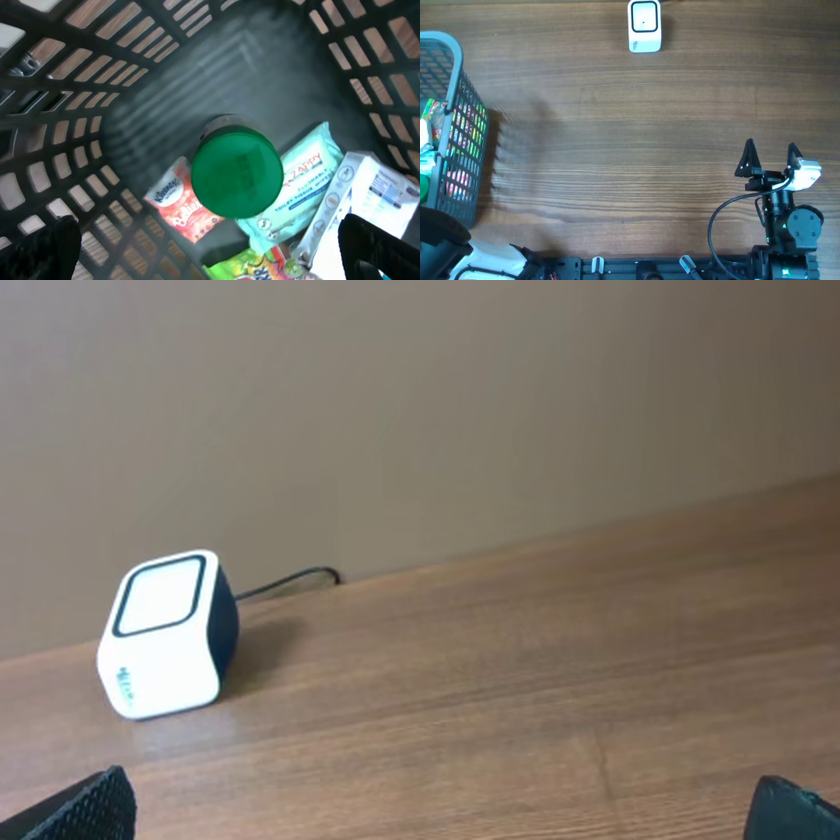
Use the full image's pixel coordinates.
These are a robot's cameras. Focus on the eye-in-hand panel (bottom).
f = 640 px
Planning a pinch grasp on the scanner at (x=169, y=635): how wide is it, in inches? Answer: 4.4 inches
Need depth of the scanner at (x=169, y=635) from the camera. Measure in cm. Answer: 48.1 centimeters
